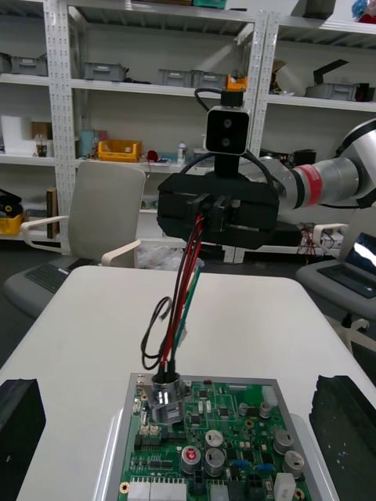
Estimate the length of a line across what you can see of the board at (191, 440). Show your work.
Actual span ≈ 15.6 cm
Endpoints: (127, 440), (272, 440)
Apparent span = 272 − 127 = 145 px
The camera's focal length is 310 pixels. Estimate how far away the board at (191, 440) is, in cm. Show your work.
Distance = focal length × actual span / apparent span = 310 × 15.6 / 145 = 33.4 cm
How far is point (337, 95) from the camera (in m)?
2.462
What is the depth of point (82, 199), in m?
1.510
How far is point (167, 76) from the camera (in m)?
2.345
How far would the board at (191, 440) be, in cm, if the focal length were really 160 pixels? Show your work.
Distance = focal length × actual span / apparent span = 160 × 15.6 / 145 = 17.2 cm
